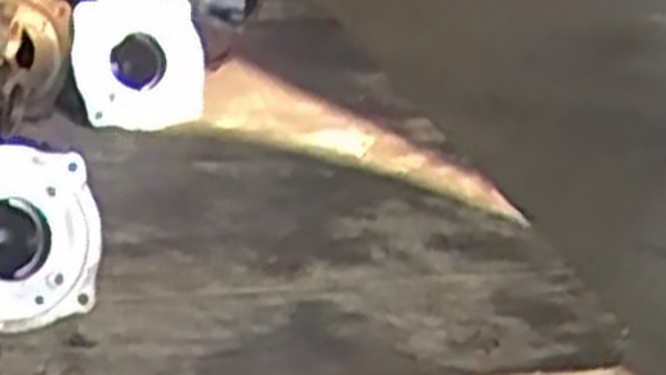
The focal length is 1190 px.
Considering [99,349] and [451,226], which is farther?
[451,226]

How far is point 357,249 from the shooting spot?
4.248ft

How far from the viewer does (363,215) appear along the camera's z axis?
134.4cm

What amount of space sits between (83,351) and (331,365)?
22.2 centimetres

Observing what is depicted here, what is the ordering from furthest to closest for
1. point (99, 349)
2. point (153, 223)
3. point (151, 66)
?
1. point (151, 66)
2. point (153, 223)
3. point (99, 349)

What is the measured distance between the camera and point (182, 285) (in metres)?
1.183

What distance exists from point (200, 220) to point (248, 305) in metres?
0.210

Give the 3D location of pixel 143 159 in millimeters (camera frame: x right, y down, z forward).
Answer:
(-222, -34, 1389)

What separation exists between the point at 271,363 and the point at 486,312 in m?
0.242

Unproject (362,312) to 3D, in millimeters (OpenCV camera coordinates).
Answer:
(28, 122, 1154)

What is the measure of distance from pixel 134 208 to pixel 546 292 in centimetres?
45.1

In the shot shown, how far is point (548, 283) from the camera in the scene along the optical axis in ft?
4.129

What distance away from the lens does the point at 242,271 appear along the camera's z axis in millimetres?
1226

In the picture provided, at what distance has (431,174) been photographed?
1.431 metres

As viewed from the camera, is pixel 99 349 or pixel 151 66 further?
pixel 151 66

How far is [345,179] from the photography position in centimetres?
138.5

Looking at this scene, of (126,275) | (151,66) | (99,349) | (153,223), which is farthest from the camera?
(151,66)

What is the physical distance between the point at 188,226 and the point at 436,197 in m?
0.282

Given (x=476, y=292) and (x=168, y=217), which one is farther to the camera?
(x=168, y=217)

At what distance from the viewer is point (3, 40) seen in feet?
4.460

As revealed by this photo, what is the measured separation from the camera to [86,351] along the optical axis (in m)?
1.028

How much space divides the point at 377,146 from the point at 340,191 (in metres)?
0.165

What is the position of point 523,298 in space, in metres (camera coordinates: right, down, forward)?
(0.198, 0.116, 1.248)
